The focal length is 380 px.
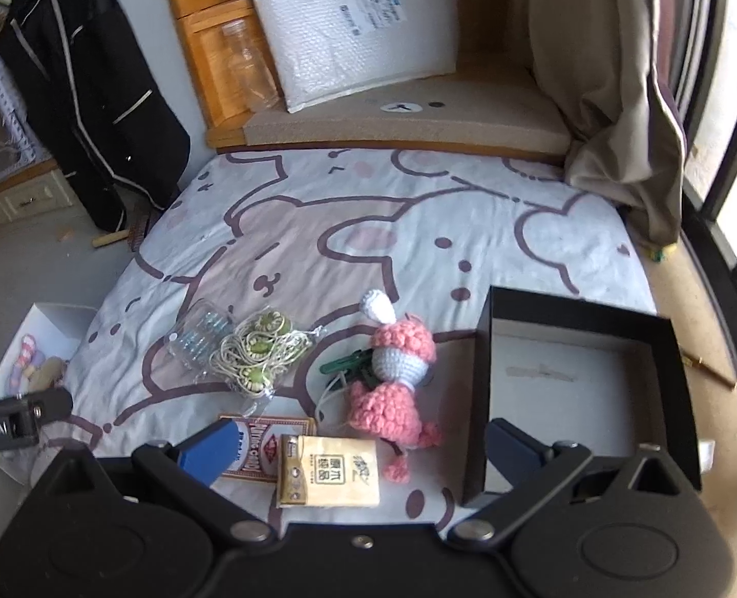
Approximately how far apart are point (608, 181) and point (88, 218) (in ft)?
3.892

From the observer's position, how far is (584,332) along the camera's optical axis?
0.316 metres

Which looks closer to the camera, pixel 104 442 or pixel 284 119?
pixel 104 442

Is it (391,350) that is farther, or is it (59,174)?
(59,174)

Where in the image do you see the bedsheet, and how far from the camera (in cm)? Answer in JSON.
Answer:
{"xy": [357, 219], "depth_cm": 45.0}

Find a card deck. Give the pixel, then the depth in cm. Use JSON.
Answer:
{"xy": [260, 446], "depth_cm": 27.7}

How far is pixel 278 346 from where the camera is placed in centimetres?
32.4

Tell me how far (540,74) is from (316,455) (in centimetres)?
73.0

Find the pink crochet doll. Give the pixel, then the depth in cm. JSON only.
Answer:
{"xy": [398, 382], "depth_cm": 27.9}

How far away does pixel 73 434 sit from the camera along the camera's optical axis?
29.2 cm

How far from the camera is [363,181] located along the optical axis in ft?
1.658

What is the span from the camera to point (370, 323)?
13.76 inches

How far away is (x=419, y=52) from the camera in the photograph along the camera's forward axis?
630mm

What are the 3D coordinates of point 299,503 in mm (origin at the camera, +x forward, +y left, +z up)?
(229, 47, -139)

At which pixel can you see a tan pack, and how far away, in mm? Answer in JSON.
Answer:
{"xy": [329, 472], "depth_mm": 246}

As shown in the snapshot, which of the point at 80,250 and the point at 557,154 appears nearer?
the point at 557,154

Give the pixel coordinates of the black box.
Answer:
[483, 382]

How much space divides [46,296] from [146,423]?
26.12 inches

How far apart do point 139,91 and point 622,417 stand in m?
0.790

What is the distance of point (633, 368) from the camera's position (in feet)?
1.016

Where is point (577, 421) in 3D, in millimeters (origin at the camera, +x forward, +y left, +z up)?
(285, -186, -104)

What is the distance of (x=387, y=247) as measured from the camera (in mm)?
416

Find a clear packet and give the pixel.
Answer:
(201, 334)
